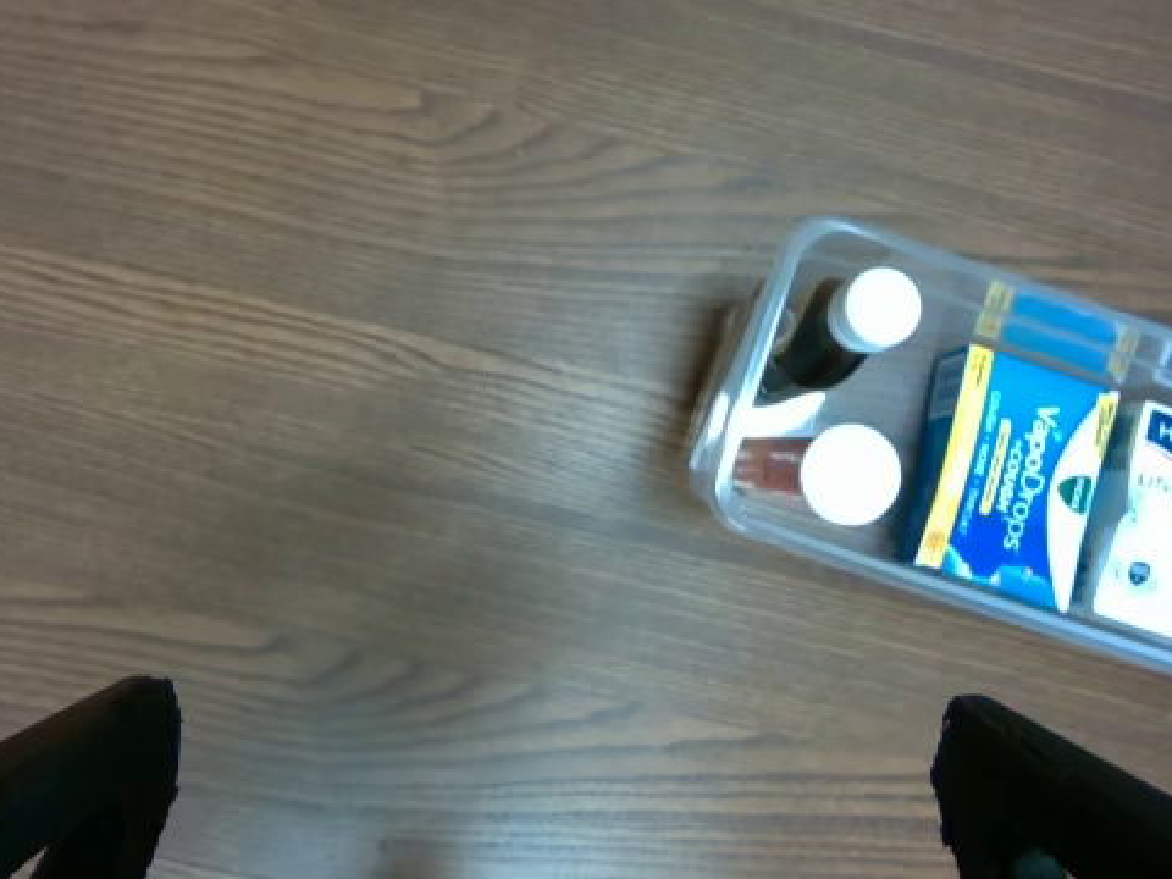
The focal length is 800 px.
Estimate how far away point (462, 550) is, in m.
0.400
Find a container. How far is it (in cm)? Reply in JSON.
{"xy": [987, 306], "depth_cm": 35.2}
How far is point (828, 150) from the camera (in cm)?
41.8
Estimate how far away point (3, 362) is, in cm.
38.8
